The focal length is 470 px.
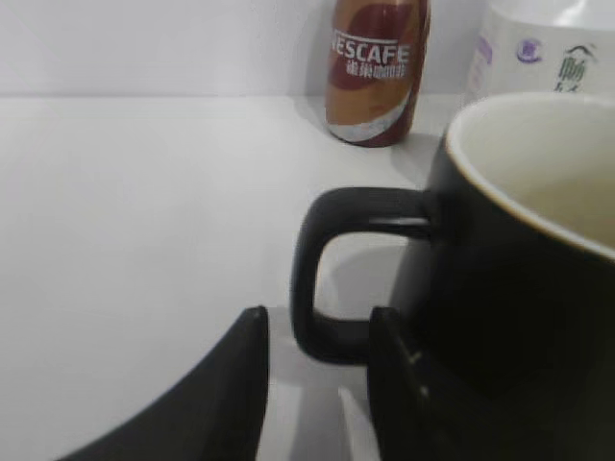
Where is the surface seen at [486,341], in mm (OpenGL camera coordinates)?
(36, -25, -94)

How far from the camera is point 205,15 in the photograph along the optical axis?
1.026 feet

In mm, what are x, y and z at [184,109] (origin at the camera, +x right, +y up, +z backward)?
(-84, 71, -322)

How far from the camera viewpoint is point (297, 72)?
34.5 cm

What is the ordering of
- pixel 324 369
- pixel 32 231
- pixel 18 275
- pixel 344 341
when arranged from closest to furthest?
pixel 344 341, pixel 324 369, pixel 18 275, pixel 32 231

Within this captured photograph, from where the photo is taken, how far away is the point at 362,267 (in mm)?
198

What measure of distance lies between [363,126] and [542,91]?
108 millimetres

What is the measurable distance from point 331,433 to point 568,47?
0.536ft

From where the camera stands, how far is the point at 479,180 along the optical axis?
0.09m

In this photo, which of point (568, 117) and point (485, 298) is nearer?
point (485, 298)

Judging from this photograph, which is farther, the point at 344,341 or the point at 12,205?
the point at 12,205

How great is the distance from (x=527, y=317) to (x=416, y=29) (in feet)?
0.68

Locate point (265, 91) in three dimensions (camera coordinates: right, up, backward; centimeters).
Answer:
(-3.1, 9.1, -34.9)

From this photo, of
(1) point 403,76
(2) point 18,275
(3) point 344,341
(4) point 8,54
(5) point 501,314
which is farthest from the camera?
(4) point 8,54

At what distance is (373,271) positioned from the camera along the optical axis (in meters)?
0.20

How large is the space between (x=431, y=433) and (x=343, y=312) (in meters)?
0.11

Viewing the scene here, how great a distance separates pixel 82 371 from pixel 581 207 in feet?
0.52

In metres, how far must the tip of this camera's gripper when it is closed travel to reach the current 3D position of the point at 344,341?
0.01

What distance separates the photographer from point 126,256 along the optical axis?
0.20 meters

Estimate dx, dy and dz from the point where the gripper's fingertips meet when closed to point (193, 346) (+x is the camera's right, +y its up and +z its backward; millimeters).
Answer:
(-41, -13, -39)

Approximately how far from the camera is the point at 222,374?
85 mm

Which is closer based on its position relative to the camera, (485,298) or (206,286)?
(485,298)

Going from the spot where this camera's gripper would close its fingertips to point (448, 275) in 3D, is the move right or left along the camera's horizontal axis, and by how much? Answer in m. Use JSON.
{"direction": "right", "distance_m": 0.027}

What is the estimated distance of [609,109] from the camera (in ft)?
0.42

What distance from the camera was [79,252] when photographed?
0.20 meters

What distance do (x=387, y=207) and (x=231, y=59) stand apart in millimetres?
259

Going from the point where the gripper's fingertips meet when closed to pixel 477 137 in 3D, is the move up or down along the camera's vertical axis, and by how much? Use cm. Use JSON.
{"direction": "up", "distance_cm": 5.2}
